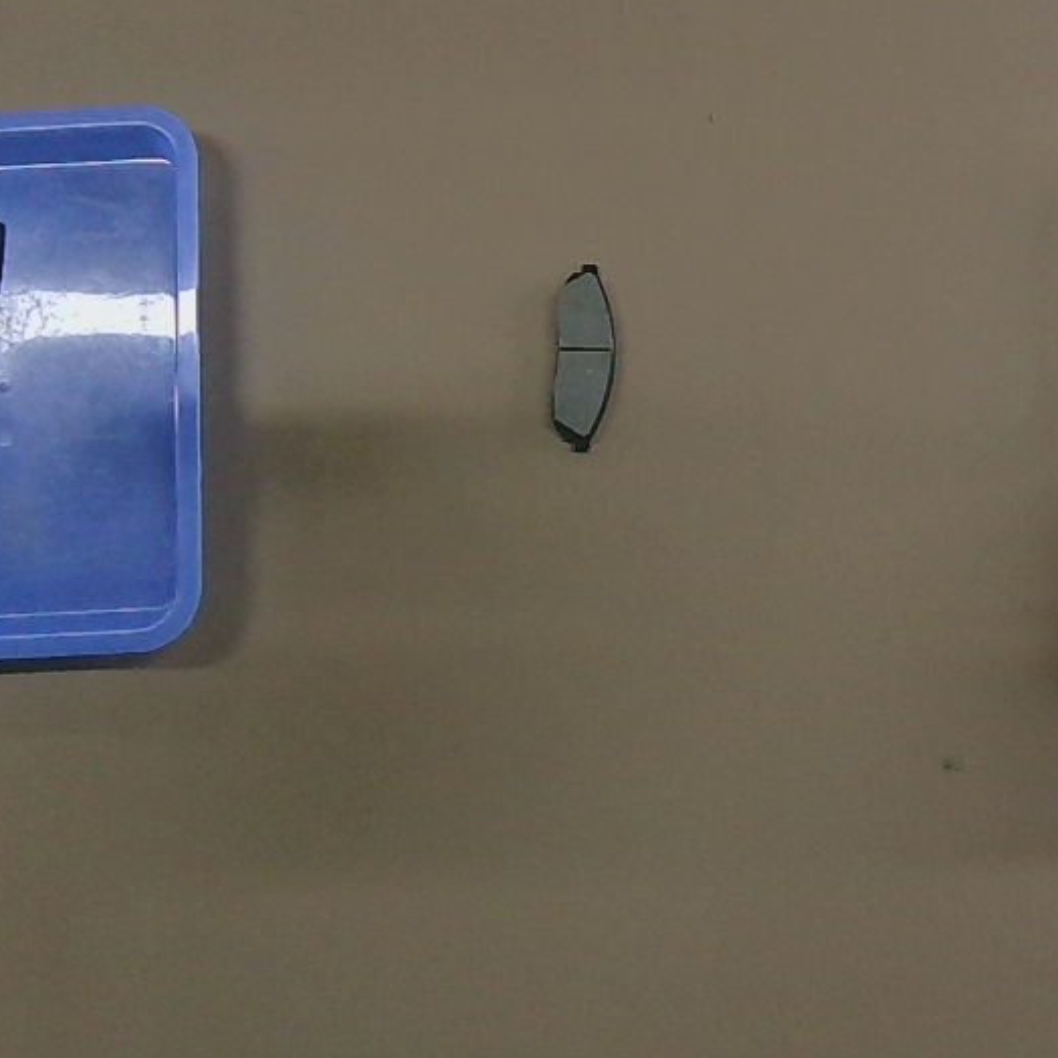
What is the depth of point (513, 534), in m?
0.852
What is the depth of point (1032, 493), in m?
0.852
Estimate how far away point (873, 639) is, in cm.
84.0
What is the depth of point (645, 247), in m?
0.875
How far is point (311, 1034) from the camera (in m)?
0.816
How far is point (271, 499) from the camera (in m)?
0.853
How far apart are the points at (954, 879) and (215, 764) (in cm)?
45.0
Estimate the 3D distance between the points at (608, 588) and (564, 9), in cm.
37.1
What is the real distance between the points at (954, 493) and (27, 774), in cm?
58.6
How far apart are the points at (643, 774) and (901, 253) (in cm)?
36.1
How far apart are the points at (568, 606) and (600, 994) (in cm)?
22.8
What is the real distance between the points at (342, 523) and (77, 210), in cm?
26.1
